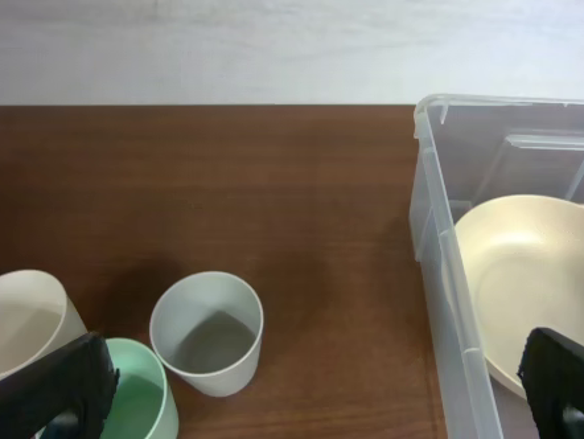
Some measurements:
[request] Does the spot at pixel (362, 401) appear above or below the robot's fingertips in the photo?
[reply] below
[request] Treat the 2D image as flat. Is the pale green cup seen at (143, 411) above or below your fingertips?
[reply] below
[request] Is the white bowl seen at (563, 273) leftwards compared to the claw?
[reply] no
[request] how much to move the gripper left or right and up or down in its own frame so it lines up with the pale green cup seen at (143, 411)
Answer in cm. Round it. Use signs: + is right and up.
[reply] -14, -22
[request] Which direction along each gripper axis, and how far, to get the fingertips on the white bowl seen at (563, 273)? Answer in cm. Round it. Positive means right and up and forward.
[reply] 22, -16, 26
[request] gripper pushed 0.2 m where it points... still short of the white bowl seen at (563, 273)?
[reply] yes
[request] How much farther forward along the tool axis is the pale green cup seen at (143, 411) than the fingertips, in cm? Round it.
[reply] 15
